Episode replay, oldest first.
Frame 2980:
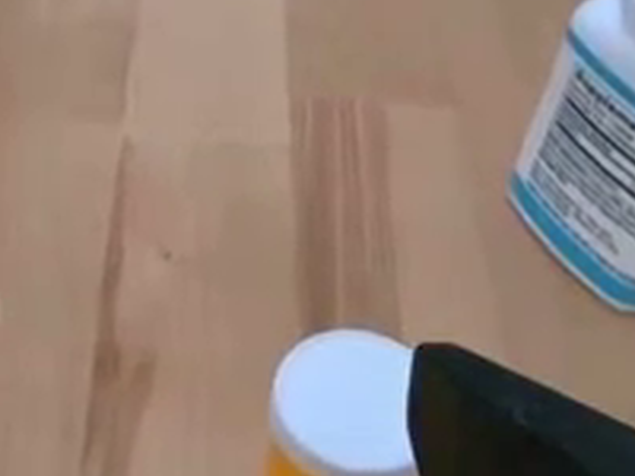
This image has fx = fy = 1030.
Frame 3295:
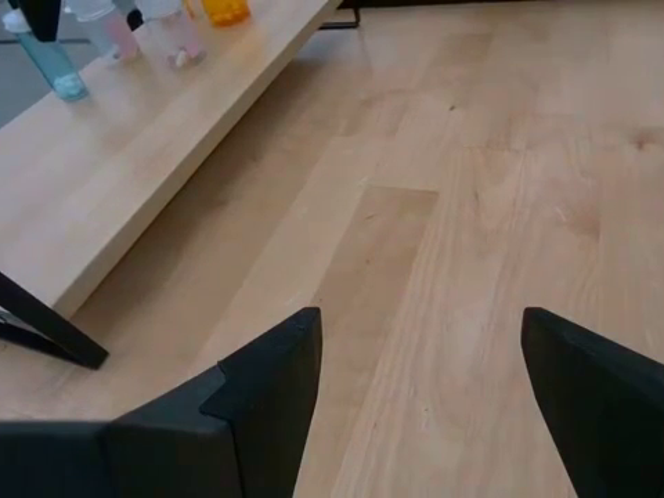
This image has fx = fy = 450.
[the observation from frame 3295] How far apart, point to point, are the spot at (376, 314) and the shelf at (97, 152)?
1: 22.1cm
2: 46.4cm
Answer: 1
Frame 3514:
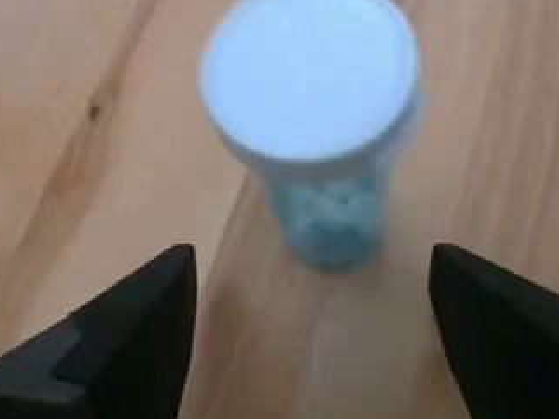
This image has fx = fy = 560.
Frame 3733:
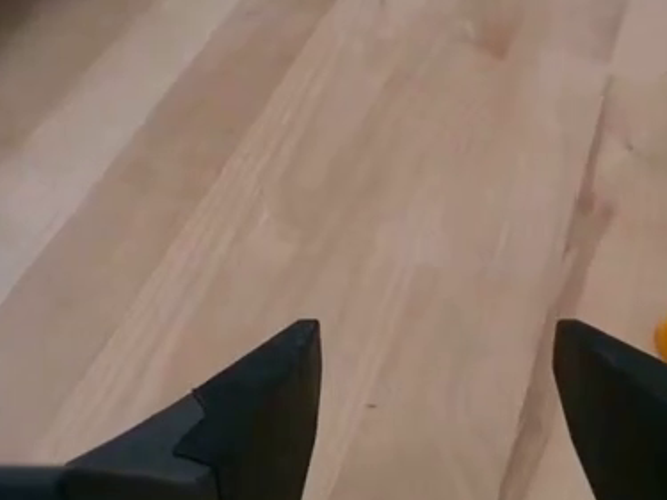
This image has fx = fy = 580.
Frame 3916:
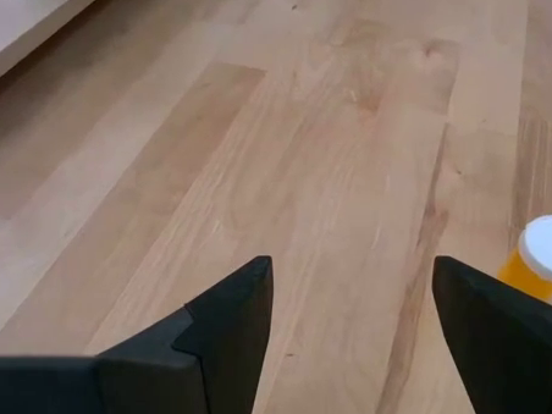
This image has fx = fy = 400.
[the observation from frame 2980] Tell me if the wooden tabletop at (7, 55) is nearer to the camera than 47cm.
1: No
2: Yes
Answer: 2
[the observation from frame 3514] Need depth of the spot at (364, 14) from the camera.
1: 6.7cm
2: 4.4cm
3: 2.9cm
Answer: 1
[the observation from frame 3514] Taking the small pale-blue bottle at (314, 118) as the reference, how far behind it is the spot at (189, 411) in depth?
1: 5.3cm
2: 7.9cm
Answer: 1
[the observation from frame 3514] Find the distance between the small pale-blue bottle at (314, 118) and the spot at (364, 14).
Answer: 1.5cm
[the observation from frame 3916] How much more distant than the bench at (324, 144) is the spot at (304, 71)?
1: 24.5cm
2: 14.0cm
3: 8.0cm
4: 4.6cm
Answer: 4
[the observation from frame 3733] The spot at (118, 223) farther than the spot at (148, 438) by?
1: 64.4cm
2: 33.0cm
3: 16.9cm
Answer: 3
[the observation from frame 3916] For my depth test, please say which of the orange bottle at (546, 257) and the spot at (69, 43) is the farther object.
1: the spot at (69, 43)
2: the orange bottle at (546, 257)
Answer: 1
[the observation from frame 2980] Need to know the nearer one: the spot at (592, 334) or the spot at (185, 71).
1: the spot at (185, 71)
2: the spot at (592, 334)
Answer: 2
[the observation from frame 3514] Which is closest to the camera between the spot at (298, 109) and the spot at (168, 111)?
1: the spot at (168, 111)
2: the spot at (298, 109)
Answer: 2
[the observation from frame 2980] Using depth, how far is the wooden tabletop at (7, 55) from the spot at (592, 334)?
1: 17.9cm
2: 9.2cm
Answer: 1
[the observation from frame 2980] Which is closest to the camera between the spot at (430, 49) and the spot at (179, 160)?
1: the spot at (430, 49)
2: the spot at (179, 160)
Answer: 2
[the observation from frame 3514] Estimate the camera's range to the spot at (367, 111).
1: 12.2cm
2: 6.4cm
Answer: 2
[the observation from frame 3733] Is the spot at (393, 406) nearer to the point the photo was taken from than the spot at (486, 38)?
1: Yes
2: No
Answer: 1
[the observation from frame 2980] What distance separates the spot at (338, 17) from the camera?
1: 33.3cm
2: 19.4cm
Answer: 1
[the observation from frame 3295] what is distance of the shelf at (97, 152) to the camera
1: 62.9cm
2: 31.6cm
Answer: 2
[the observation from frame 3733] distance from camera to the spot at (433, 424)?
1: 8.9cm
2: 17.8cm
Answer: 2
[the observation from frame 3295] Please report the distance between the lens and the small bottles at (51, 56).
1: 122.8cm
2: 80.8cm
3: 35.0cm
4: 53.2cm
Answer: 3
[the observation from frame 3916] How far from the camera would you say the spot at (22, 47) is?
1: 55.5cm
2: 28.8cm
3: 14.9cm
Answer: 2
